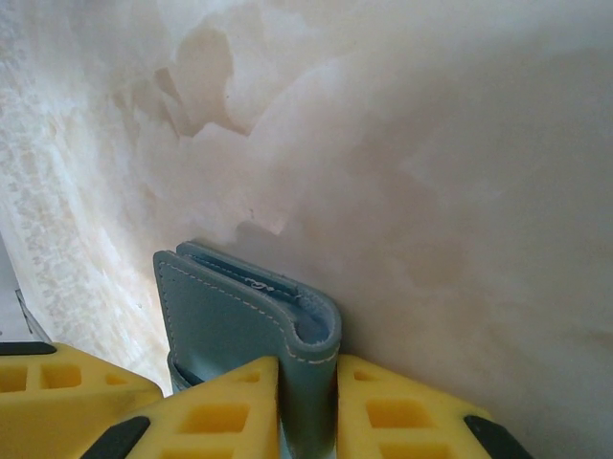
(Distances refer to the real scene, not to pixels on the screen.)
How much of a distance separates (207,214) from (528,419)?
0.097 meters

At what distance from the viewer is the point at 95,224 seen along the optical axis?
0.667 feet

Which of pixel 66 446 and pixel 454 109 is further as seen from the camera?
pixel 66 446

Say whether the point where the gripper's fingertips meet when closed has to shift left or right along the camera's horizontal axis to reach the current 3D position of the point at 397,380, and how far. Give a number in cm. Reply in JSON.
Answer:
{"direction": "right", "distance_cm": 1.8}

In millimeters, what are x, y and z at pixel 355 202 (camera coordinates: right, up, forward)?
(10, 6, 78)

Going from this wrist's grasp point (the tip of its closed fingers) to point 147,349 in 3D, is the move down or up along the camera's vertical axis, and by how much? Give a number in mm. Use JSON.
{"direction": "down", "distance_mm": 29}

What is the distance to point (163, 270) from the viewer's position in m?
0.116

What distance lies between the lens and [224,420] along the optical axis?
7.2cm

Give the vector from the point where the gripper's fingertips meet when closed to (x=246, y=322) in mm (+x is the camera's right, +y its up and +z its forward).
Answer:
(-16, 13, 1)

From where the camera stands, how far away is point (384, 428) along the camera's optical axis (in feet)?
0.197

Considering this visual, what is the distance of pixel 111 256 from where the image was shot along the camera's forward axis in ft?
0.658

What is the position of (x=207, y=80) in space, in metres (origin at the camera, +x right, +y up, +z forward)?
(-0.026, 0.041, 0.100)

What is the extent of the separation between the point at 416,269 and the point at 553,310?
0.023 m

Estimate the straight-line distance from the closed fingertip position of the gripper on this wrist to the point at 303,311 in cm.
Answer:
1.7

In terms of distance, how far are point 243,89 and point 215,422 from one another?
0.074 meters

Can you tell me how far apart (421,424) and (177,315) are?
7.9 centimetres

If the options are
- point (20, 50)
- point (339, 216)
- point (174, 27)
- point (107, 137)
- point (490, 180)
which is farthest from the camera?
point (20, 50)

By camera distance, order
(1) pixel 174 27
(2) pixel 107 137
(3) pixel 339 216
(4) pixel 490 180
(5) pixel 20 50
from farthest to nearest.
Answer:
(5) pixel 20 50, (2) pixel 107 137, (1) pixel 174 27, (3) pixel 339 216, (4) pixel 490 180

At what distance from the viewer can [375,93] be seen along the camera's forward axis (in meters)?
0.068

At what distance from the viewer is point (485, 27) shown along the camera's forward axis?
0.053m

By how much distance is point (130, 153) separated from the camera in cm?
14.5

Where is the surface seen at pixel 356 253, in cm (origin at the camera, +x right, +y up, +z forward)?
(1.1, -0.4, 8.2)

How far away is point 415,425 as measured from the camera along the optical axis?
2.78 inches

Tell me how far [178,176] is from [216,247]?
0.090 ft

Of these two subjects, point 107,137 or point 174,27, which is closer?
point 174,27

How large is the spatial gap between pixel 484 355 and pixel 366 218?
3.4cm

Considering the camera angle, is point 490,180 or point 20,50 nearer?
point 490,180
